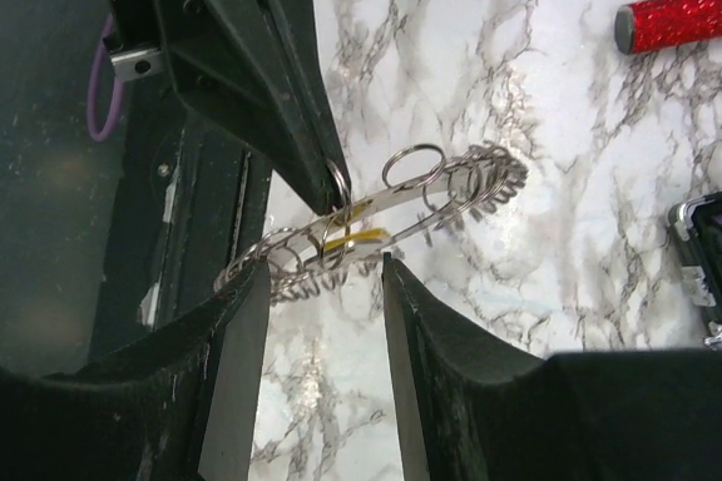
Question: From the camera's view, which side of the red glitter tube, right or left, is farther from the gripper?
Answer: right

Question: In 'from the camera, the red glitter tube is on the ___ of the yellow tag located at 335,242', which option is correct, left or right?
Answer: right

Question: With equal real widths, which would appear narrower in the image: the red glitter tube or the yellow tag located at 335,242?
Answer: the red glitter tube

